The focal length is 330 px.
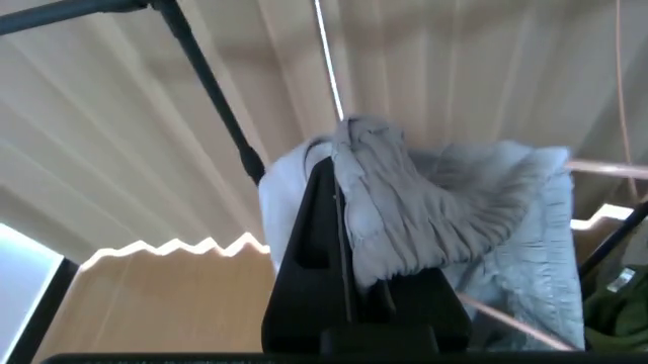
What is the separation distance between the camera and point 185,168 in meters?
1.033

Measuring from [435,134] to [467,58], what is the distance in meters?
0.212

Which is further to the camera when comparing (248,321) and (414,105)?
(248,321)

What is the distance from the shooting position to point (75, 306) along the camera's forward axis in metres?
1.410

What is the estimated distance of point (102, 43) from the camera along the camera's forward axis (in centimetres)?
71.1

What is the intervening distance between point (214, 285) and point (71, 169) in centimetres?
64.7

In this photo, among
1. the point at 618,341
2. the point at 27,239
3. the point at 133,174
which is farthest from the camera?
the point at 27,239

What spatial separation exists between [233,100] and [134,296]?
1.067 metres

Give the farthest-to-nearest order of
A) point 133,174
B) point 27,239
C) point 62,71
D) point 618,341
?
1. point 27,239
2. point 133,174
3. point 62,71
4. point 618,341

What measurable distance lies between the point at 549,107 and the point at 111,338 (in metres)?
1.645

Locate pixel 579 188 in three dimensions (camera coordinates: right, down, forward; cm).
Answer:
(79.7, 3.3, 100.8)

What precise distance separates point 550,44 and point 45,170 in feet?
4.653

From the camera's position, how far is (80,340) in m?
1.313

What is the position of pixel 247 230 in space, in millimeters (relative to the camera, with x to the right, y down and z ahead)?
(-281, 204, 1316)

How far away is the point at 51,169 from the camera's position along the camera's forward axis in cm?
105.9

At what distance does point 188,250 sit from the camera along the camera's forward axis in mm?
1457

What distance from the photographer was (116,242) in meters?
1.469

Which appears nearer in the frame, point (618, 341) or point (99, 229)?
point (618, 341)

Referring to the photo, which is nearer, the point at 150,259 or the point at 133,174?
the point at 133,174

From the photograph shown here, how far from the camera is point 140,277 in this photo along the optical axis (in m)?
1.426

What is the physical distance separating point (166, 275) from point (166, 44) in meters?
1.042

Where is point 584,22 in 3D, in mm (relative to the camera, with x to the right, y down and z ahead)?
(502, -292, 626)

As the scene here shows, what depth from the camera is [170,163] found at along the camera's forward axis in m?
1.011
